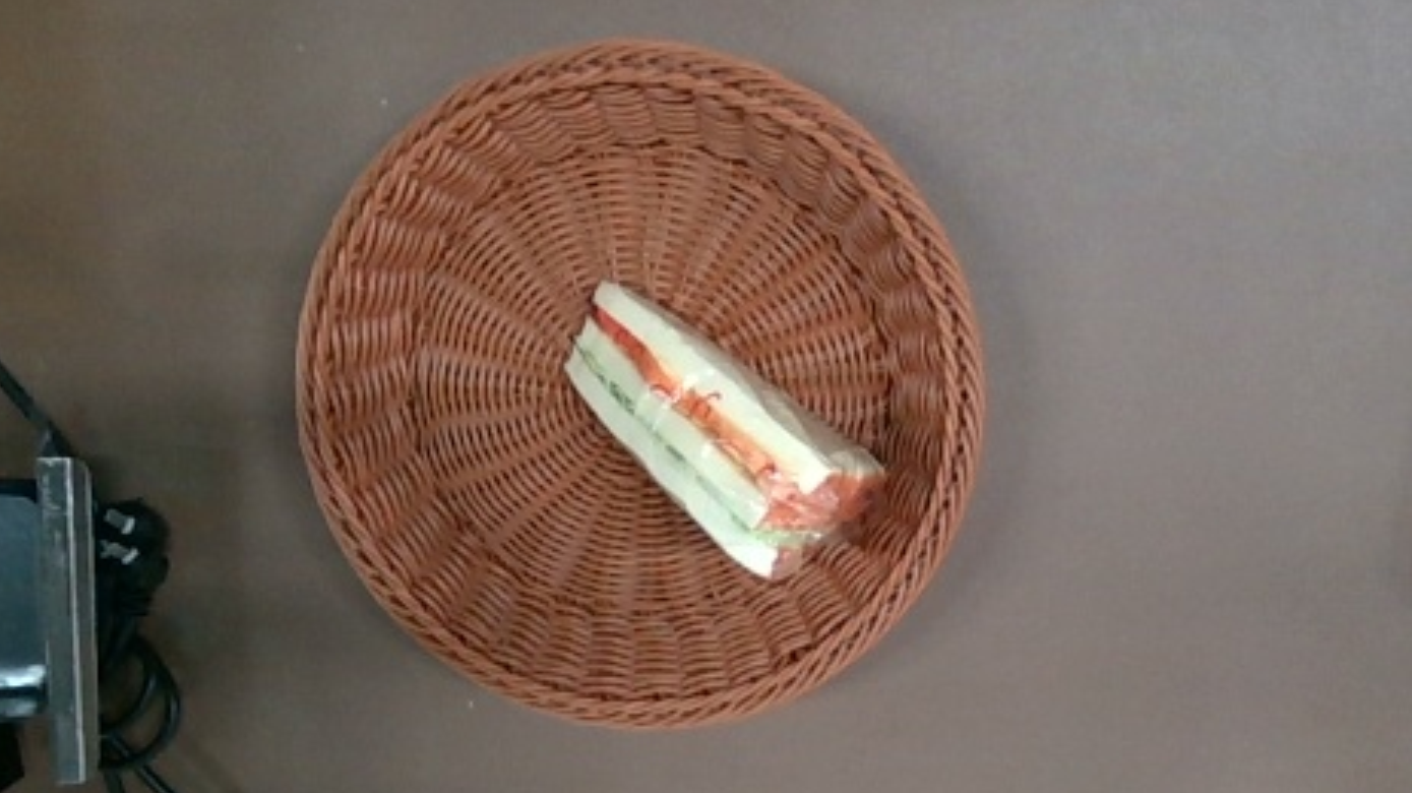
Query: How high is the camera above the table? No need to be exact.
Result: It's 55 cm up.
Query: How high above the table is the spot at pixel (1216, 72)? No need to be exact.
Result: It's 0 cm up.
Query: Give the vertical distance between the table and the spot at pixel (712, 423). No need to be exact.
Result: It's 9 cm up.
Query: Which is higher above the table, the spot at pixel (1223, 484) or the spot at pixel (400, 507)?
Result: The spot at pixel (400, 507) is higher.
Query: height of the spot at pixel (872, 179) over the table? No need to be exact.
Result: Its height is 5 cm.
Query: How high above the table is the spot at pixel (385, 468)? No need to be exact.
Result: Its height is 4 cm.
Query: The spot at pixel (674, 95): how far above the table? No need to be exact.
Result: It's 4 cm up.
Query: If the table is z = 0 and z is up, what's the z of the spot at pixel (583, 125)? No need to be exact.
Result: It's 2 cm up.
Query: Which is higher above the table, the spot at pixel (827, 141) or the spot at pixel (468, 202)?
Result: It's the spot at pixel (827, 141).
